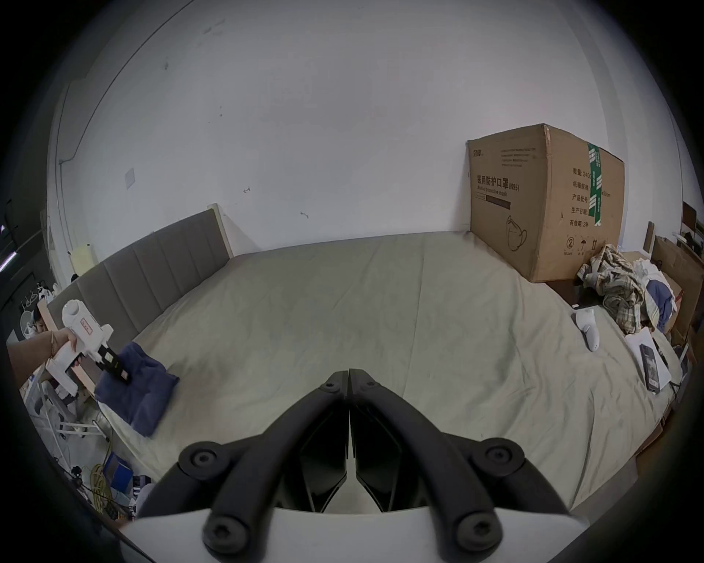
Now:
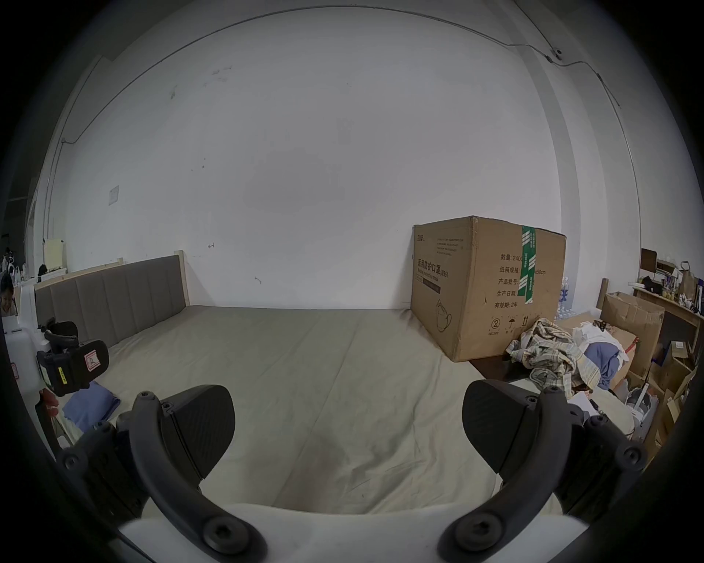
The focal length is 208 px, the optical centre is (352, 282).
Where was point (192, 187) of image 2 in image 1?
[213, 138]
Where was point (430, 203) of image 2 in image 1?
[481, 118]
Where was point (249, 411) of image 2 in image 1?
[329, 352]
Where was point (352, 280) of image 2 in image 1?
[408, 202]
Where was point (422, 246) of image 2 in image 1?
[481, 161]
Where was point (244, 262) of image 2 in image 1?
[287, 199]
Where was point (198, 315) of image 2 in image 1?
[245, 263]
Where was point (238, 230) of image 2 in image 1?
[275, 167]
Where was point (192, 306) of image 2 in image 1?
[236, 256]
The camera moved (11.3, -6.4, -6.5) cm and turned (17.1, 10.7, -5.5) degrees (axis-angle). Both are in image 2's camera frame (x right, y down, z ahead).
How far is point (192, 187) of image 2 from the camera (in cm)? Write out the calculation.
Match in image 1: (213, 138)
Lens distortion: too large to triangulate
Depth by eye ~ 104.0 cm
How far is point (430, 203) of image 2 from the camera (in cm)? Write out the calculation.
Match in image 1: (481, 118)
Lens distortion: too large to triangulate
Depth by eye ~ 109.8 cm
